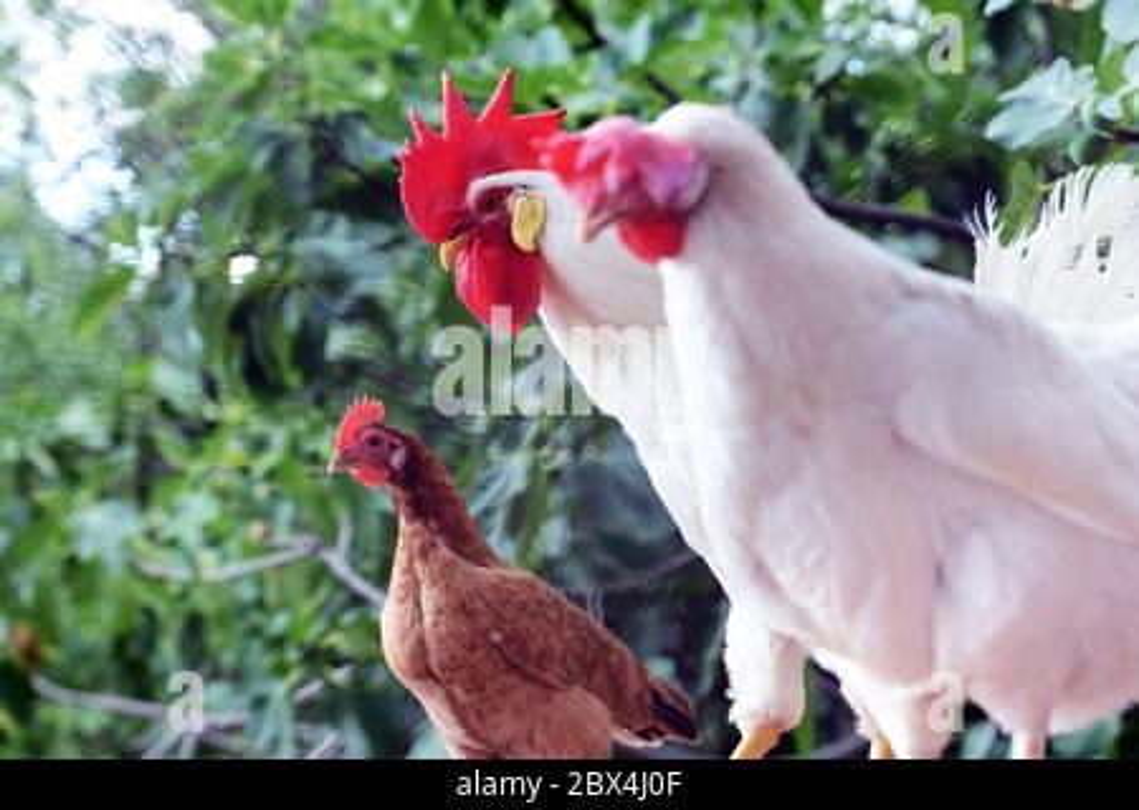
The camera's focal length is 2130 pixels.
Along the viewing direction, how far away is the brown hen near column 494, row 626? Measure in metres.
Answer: About 1.28 meters
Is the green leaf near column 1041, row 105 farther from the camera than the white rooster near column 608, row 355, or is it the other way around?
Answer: The green leaf
